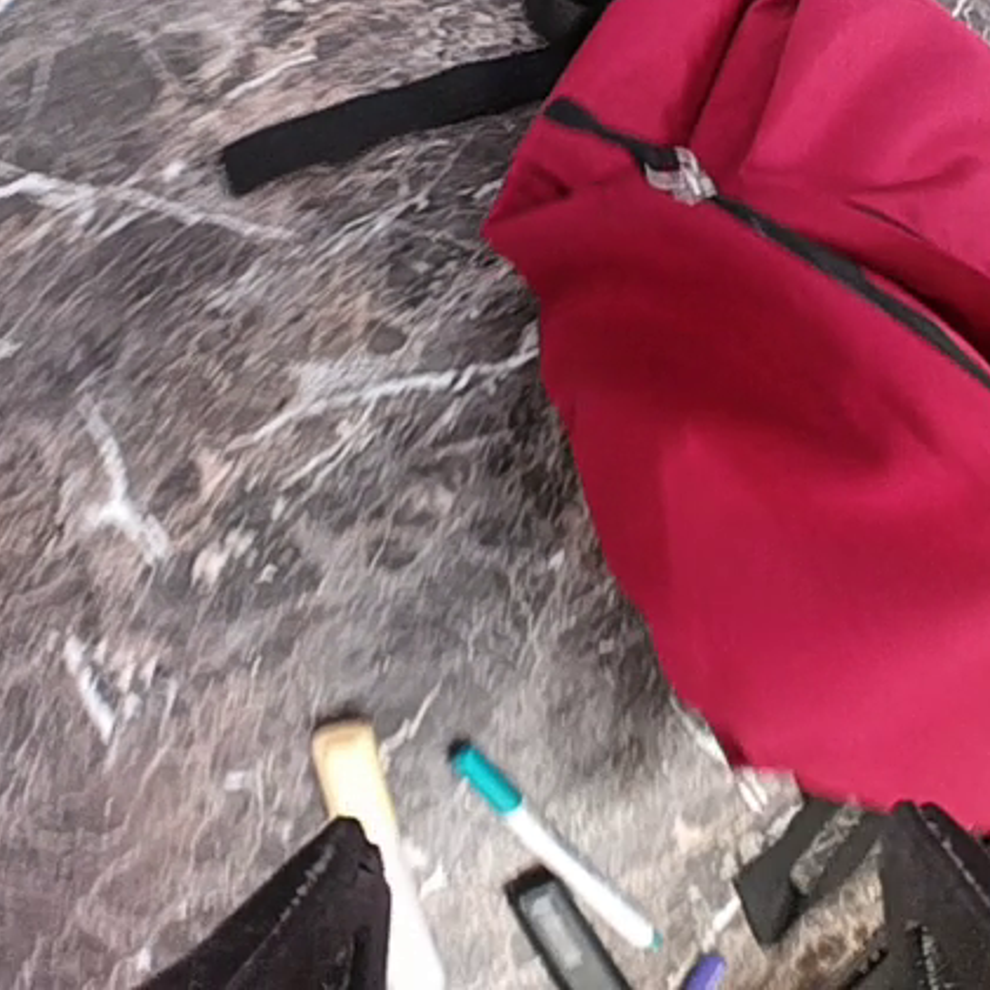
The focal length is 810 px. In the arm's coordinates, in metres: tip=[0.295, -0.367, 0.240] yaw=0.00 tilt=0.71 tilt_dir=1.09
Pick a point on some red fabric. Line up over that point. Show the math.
Red fabric: at (866, 560)
Going straight down, the gripper lands at: (420, 678)
Gap right in the image: about 0.074 m
Gap up in the image: about 0.040 m
Image right, in the arm's axes = (cos(yaw), sin(yaw)) = (cos(0.00), sin(0.00)) = (1.000, 0.000)
Image up, in the arm's axes = (-sin(yaw), cos(yaw)) = (0.000, 1.000)
Move = gap right * image right + gap up * image up = 0.074 * (1.000, 0.000) + 0.040 * (0.000, 1.000) = (0.074, 0.040) m
Target = tip + move = (0.295, -0.367) + (0.074, 0.040) = (0.369, -0.327) m
Length of the move = sqrt(0.074^2 + 0.040^2) = 0.084 m
Lined up before the move (within 0.02 m)? 0.084 >= 0.02, so no
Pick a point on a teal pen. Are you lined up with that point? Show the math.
Teal pen: at (610, 906)
Going straight down, the gripper lands at: (420, 678)
Gap right in the image: about 0.073 m
Gap up in the image: about -0.100 m
Image right, in the arm's axes = (cos(yaw), sin(yaw)) = (cos(0.00), sin(0.00)) = (1.000, 0.000)
Image up, in the arm's axes = (-sin(yaw), cos(yaw)) = (0.000, 1.000)
Move = gap right * image right + gap up * image up = 0.073 * (1.000, 0.000) + (-0.100) * (0.000, 1.000) = (0.073, -0.100) m
Target = tip + move = (0.295, -0.367) + (0.073, -0.100) = (0.368, -0.467) m
Length of the move = sqrt(0.073^2 + (-0.100)^2) = 0.124 m
Lined up (within 0.02 m)? 0.124 >= 0.02, so no
